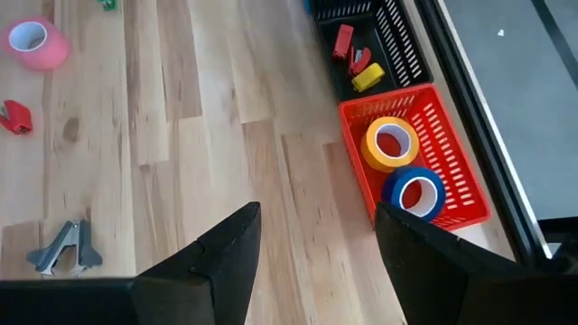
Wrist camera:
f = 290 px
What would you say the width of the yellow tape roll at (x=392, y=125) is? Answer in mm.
64 millimeters

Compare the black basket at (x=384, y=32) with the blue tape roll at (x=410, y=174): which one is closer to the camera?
The blue tape roll

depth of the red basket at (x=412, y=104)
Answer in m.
0.342 meters

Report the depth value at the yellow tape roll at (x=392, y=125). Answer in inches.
13.3 inches

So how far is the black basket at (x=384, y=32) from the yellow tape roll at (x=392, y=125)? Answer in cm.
14.1 centimeters

